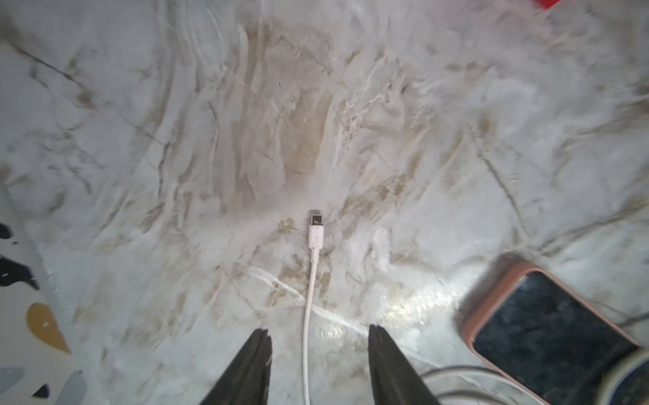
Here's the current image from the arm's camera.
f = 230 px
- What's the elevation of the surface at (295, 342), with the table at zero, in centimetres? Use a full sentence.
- Measured up from the table, the surface at (295, 342) is at 0.0 centimeters.
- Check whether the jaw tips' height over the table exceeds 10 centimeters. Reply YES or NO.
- NO
